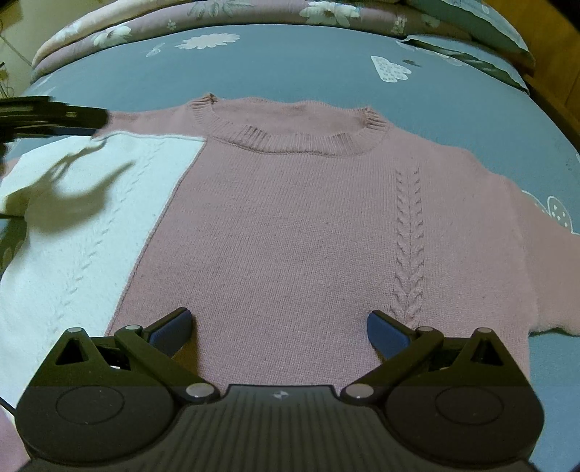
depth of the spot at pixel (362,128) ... 0.24 m.
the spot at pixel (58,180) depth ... 0.21 m.
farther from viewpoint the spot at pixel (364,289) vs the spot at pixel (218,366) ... The spot at pixel (364,289).
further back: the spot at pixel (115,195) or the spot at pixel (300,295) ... The spot at pixel (115,195).
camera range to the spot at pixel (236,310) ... 0.15 m.
